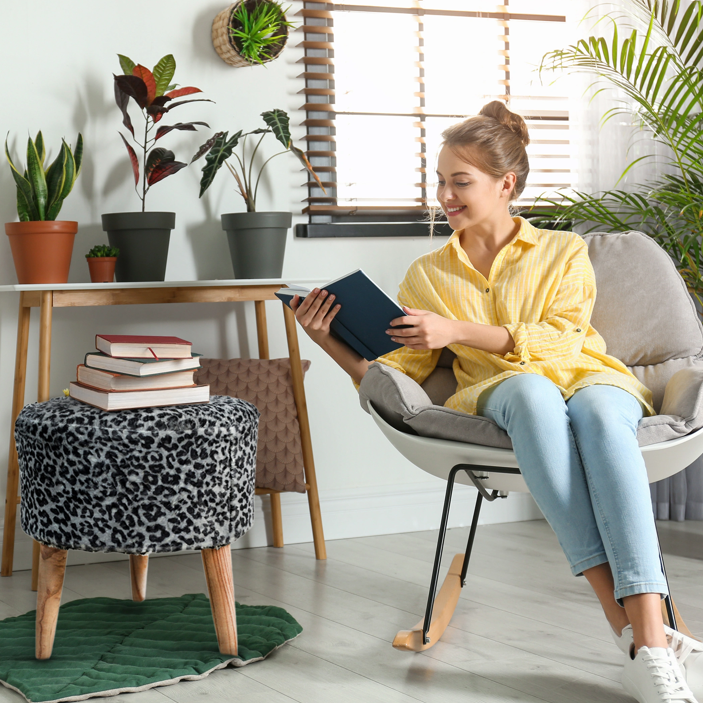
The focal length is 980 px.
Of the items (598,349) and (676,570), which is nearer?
(598,349)

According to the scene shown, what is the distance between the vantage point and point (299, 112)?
9.47ft

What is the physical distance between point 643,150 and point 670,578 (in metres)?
1.34

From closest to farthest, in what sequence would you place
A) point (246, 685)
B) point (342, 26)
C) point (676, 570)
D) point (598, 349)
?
point (246, 685) < point (598, 349) < point (676, 570) < point (342, 26)

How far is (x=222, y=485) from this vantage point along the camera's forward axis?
181 cm

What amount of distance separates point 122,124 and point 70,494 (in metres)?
1.28

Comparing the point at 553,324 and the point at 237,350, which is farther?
the point at 237,350

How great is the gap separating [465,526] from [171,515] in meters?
1.49

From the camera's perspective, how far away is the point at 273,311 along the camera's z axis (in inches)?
114

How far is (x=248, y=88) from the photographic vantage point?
2.81 metres

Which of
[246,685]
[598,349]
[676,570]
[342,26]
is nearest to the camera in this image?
[246,685]

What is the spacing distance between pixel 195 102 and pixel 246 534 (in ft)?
4.09

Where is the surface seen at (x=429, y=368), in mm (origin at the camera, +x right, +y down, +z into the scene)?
(170, 36, 2121)

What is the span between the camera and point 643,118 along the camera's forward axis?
2.88 m

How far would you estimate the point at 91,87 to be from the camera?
264 cm

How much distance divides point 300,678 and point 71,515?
0.50 metres

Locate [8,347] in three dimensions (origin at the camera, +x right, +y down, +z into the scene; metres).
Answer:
(-0.92, -0.01, 2.61)

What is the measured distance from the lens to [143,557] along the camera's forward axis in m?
2.21

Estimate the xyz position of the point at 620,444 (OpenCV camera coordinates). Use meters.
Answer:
(0.45, 0.15, 1.62)

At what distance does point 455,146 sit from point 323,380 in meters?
1.07

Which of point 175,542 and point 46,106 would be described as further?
point 46,106

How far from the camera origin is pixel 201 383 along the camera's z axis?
8.43ft

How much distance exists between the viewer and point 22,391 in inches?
97.3
